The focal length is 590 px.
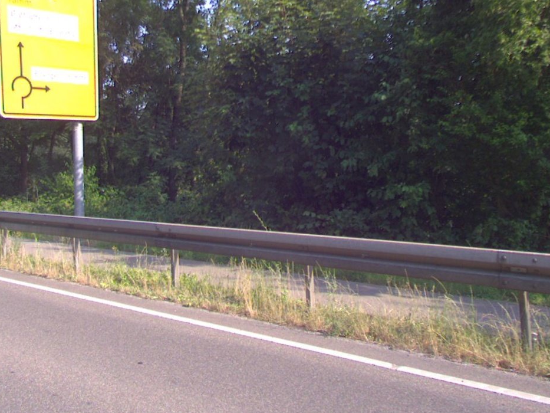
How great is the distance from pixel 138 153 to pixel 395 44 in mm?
13628

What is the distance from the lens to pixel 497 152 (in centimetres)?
950

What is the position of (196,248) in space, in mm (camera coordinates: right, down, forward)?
(-941, 482, 6918)

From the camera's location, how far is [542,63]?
7.52 m

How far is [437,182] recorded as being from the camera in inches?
375

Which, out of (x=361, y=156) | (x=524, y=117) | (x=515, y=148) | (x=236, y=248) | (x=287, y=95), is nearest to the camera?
(x=236, y=248)

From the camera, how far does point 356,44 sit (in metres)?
9.84

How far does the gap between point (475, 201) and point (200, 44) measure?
535 inches

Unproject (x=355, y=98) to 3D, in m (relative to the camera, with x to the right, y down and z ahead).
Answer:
(1.43, -1.91, 10.89)

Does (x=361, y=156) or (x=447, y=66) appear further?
(x=361, y=156)

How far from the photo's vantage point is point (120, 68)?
72.0 feet

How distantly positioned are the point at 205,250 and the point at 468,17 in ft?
17.4

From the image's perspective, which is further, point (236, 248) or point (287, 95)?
point (287, 95)

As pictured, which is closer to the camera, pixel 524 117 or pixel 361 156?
pixel 524 117

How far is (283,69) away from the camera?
33.6ft

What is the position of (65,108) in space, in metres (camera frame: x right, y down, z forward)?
(-4.47, -2.03, 11.97)

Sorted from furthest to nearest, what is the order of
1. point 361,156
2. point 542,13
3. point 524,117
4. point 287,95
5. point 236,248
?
point 361,156, point 287,95, point 524,117, point 542,13, point 236,248

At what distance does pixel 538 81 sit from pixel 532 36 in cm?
118

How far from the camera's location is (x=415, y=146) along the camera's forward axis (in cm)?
959

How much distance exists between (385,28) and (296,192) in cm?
360

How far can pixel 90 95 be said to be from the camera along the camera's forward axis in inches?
492

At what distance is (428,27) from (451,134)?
1.72 metres

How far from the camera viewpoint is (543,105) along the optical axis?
7971 mm
